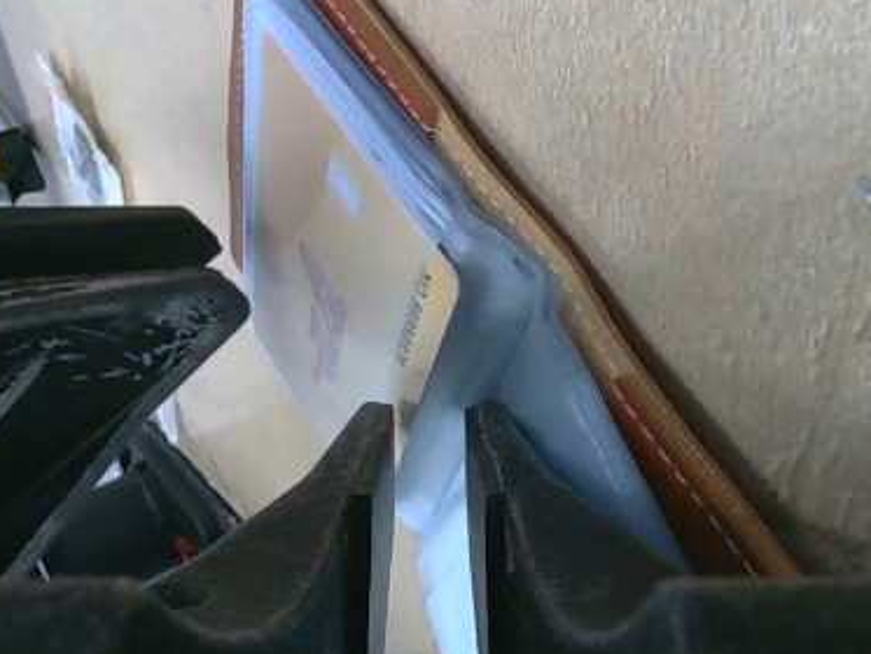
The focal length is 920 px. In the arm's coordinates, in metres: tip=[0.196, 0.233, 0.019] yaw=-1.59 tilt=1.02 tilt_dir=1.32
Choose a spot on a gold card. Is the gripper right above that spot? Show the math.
Gold card: pixel (353, 286)
Spot straight below the gripper: (431, 420)
Offset right in the picture ≈ -0.016 m
Offset up in the picture ≈ 0.019 m
Picture right, in the arm's axes = (cos(yaw), sin(yaw)) = (cos(-1.59), sin(-1.59)) = (-0.019, -1.000)
Picture up, in the arm's axes = (-sin(yaw), cos(yaw)) = (1.000, -0.019)
Move = offset right * picture right + offset up * picture up = -0.016 * (-0.019, -1.000) + 0.019 * (1.000, -0.019) = (0.019, 0.016) m
Goal = tip + move = (0.196, 0.233) + (0.019, 0.016) = (0.215, 0.249) m
Distance to move = sqrt(0.019^2 + 0.016^2) = 0.025 m
Lined up (within 0.02 m)? 0.025 >= 0.02, so no
